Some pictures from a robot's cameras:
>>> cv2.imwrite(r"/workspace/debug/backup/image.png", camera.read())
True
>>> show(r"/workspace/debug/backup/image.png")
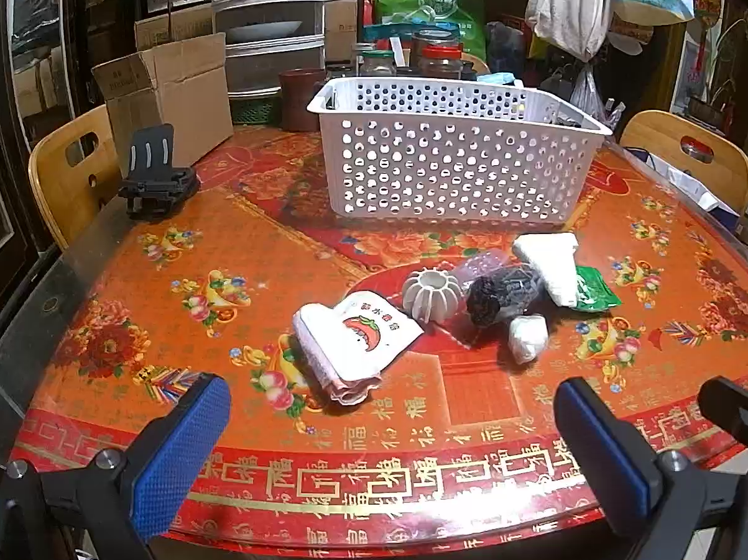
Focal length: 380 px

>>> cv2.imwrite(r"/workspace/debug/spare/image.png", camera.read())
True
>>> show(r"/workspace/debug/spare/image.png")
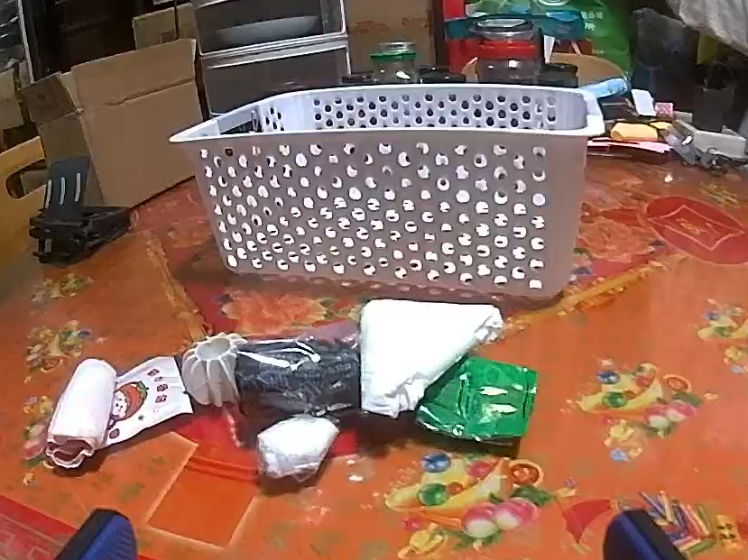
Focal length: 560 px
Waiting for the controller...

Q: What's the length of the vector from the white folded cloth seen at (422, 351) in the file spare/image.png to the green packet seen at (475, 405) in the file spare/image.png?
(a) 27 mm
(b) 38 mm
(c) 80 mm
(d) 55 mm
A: (b)
